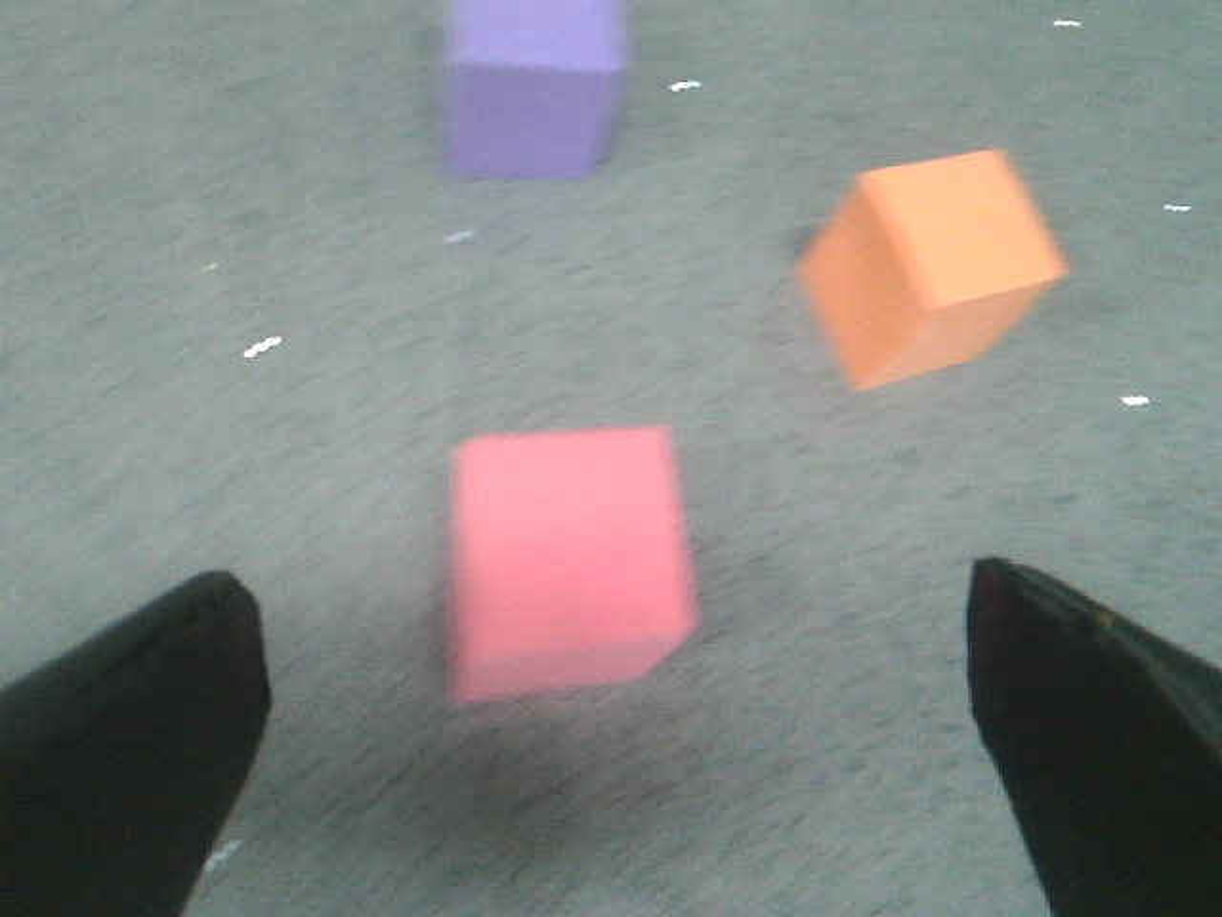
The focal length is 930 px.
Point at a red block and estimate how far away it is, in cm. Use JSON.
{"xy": [566, 558], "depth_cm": 25.2}
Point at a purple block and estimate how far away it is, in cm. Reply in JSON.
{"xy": [535, 86], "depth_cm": 34.1}
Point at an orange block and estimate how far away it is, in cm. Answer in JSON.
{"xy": [930, 266], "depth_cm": 32.6}
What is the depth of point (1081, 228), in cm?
43.6
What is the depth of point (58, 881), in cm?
7.0
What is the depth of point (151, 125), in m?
0.361
